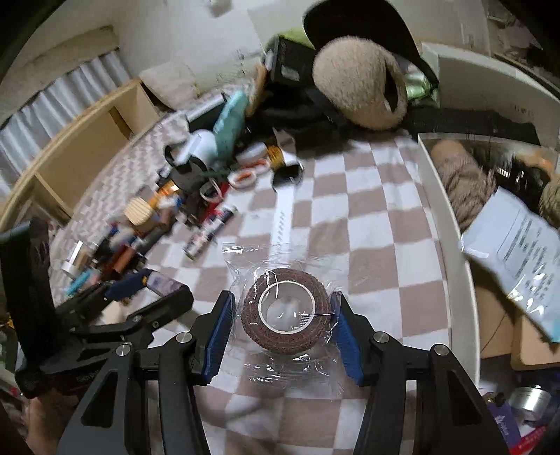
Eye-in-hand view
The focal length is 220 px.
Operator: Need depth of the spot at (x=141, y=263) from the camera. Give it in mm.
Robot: The spot at (x=141, y=263) sits about 263 mm away.
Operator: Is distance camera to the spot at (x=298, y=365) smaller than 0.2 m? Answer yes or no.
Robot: yes
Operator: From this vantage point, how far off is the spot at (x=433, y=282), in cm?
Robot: About 13.1 cm.
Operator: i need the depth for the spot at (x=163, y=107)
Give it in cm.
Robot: Approximately 87.4 cm.
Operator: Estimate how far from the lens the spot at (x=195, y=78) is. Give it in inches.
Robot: I'd estimate 35.1 in.
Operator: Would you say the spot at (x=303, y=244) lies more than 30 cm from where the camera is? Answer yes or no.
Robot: no
